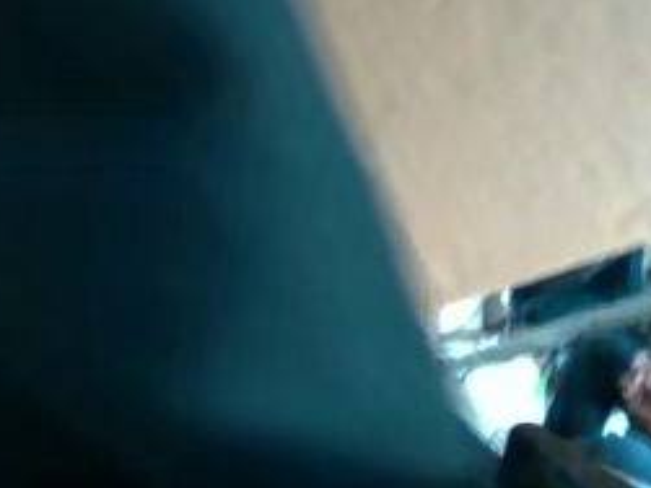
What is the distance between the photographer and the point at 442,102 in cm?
87.9

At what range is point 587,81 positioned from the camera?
2.768ft

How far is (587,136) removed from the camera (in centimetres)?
87.7

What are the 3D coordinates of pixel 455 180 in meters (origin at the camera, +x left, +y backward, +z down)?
(-0.132, -0.929, -0.069)

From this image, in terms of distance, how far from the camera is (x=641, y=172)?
0.891 metres

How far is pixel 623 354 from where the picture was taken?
2814 millimetres

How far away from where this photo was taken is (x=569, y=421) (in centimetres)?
273.3

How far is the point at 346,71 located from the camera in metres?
0.874

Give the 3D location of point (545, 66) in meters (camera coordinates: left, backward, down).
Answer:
(-0.205, -0.841, -0.171)

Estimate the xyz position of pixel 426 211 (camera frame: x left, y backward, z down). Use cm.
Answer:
(-10.5, -95.6, -3.7)

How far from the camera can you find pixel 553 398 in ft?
9.181

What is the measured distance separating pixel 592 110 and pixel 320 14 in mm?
277

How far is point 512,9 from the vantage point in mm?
812
